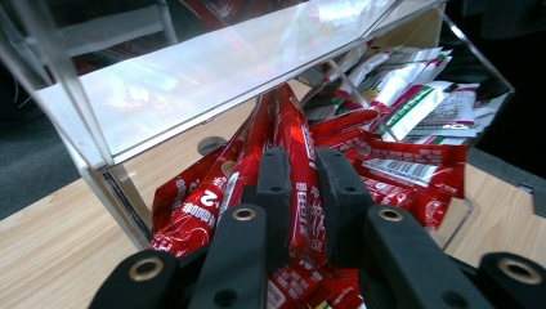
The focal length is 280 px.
Q: How far is the spot at pixel (x=321, y=285) from where the picture was taken in cm? Reply in plain English.
A: Around 8.4 cm.
Q: How far is the spot at pixel (x=300, y=286) from where the picture was taken in cm? Reply in plain English.
A: Around 8.7 cm.
Q: How far is the spot at pixel (x=304, y=125) from where the picture was taken in cm? Reply in plain English.
A: Around 12.0 cm.
Q: How far is the spot at pixel (x=68, y=196) from where the picture was taken in cm? Reply in plain English.
A: Around 38.2 cm.
